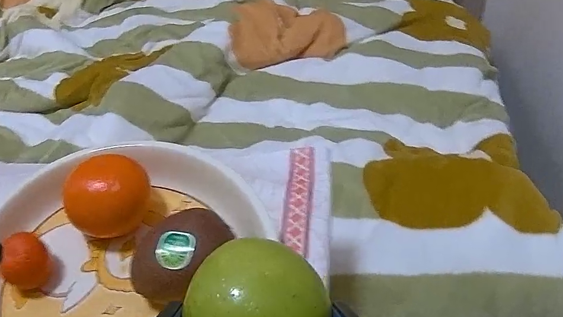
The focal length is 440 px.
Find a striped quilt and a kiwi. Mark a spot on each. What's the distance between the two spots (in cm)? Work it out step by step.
Striped quilt: at (189, 78), depth ≈ 67.7 cm
Kiwi: at (178, 259), depth ≈ 22.8 cm
Difference in the image plane ≈ 23.7 cm
Depth difference = 67.7 − 22.8 = 44.9 cm
Total distance = √(difference in the image plane² + depth difference²) = √(23.7² + 44.9²) = 50.8 cm
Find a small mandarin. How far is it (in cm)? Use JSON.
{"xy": [26, 259], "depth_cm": 24.2}
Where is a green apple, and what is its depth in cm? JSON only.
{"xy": [258, 313], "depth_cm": 11.8}
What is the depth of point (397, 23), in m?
0.818
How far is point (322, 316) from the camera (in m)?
0.126
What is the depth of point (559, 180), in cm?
69.0
